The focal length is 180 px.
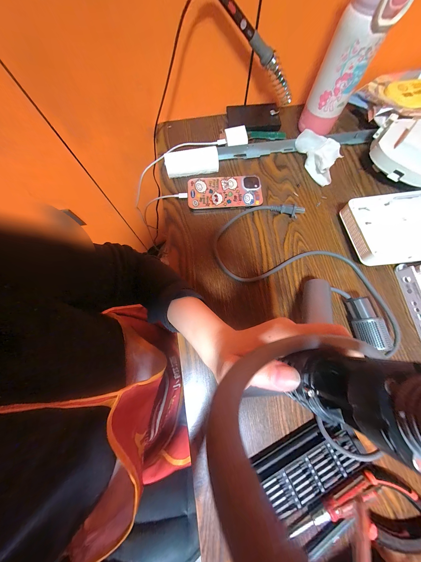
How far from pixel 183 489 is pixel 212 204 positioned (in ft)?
2.036

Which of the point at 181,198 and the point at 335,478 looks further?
the point at 181,198

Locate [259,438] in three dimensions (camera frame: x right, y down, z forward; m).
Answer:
(0.068, 0.222, 0.250)

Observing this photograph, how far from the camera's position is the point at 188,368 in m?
0.275

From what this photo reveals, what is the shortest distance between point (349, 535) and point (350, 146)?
24.73 inches

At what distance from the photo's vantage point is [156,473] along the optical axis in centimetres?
36.9

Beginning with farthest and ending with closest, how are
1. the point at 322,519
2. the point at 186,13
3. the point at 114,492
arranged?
the point at 114,492, the point at 186,13, the point at 322,519

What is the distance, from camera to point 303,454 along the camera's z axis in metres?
0.234

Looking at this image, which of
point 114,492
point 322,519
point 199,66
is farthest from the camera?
point 199,66

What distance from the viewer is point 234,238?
328mm

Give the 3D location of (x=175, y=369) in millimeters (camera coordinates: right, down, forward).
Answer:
(-73, 184, 372)

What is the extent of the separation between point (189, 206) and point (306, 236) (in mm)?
230

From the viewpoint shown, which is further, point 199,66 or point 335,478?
point 199,66

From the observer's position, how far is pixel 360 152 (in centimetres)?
37.5

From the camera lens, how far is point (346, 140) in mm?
375

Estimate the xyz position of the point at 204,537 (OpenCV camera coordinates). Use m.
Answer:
(-0.007, 0.319, 0.221)

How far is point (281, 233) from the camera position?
332mm

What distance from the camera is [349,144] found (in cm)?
37.8

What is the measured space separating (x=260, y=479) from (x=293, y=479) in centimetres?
4.2

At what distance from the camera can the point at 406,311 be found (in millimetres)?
286

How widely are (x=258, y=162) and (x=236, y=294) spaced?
0.282 meters

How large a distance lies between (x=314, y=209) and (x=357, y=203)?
0.064 meters

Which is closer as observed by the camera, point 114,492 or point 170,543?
point 114,492
